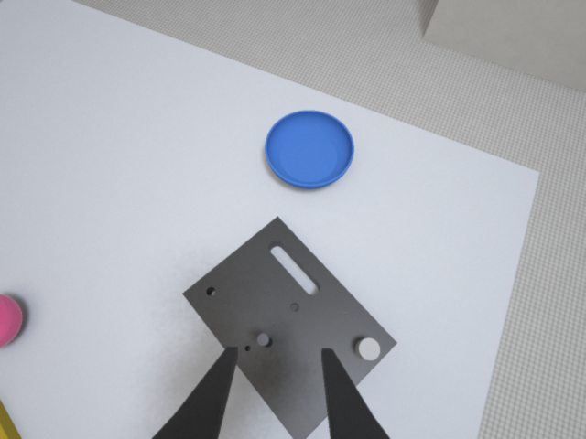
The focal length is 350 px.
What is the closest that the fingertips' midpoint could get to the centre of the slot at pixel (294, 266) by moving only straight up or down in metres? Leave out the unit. 0.078
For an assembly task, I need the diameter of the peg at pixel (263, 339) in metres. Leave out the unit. 0.009
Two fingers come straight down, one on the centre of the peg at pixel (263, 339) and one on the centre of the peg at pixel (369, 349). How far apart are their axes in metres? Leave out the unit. 0.086
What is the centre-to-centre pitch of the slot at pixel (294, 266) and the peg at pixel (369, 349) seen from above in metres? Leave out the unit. 0.096
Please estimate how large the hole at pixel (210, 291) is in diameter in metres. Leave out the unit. 0.008
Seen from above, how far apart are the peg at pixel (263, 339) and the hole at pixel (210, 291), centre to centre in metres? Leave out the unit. 0.070
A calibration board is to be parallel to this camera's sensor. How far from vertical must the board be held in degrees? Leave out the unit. 68
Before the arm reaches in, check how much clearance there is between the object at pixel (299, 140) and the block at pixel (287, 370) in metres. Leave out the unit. 0.038
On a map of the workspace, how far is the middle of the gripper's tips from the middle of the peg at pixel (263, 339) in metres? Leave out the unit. 0.019
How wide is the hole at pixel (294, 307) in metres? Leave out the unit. 0.008
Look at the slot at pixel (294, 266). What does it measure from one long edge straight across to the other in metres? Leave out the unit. 0.014
